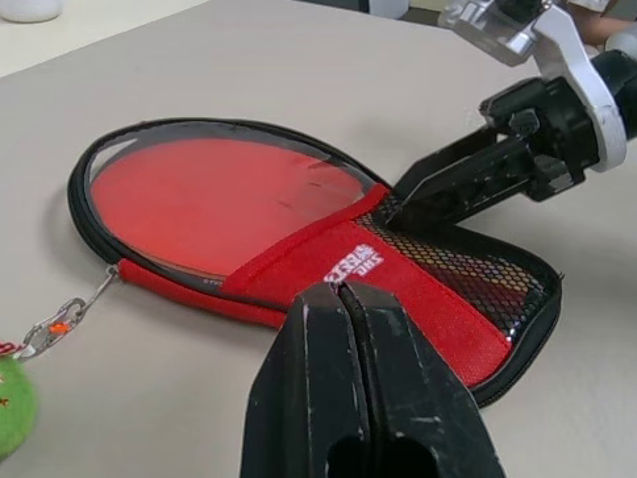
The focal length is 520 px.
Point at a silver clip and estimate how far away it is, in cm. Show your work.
Location: (55, 325)
Opposite edges: (14, 358), (118, 277)
Size in pixels = √((118 - 14)² + (358 - 277)²) = 132 px
Physical size ≈ 6.3 cm
Depth = focal length × physical size / size in pixels = 520 × 6.3 / 132 = 24.8 cm
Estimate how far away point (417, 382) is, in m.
0.066
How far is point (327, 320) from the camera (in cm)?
7.6
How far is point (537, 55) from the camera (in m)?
0.260
